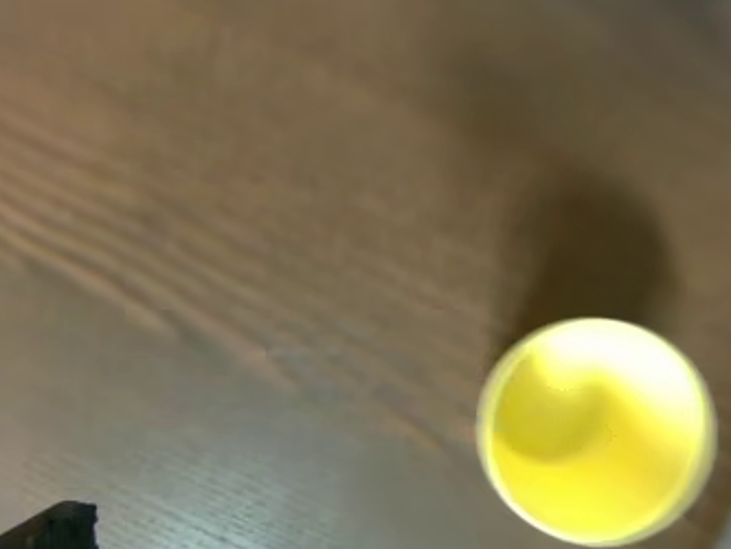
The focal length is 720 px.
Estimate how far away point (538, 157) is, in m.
0.33
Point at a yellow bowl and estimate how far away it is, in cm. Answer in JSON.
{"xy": [598, 438], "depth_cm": 31.8}
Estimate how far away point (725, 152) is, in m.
0.33
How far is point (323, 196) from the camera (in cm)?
32.6
